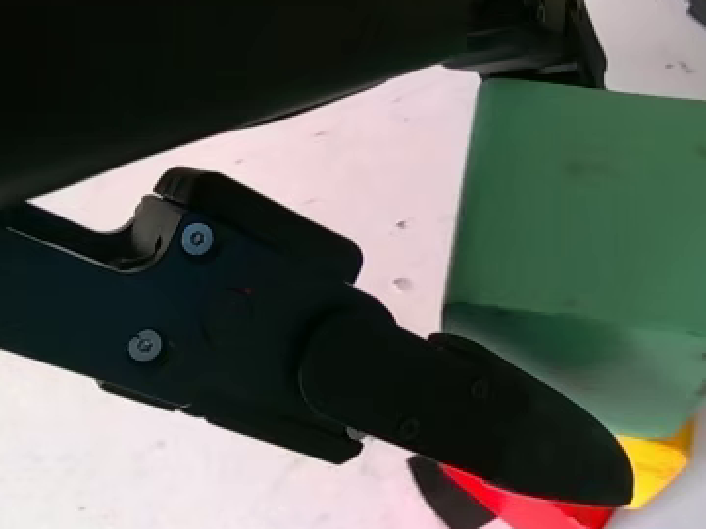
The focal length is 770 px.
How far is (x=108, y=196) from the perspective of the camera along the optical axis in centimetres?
31.4

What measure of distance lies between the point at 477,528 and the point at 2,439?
160 mm

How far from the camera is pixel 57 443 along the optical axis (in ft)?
0.869

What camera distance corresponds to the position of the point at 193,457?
258mm

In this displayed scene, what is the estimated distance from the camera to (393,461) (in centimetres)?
25.2

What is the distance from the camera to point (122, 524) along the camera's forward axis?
0.252 m

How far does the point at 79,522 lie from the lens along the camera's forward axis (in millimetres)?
253

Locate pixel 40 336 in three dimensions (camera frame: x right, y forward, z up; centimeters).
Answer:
(-3.2, 8.1, -0.7)

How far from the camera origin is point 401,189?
0.938ft

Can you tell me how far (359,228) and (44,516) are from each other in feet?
0.458

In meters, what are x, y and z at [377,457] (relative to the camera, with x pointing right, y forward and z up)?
(0.008, 0.253, -0.062)

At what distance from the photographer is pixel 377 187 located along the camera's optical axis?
286 millimetres

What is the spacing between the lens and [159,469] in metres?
0.257

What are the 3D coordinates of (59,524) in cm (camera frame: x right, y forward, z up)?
(-9.2, 25.4, -8.2)
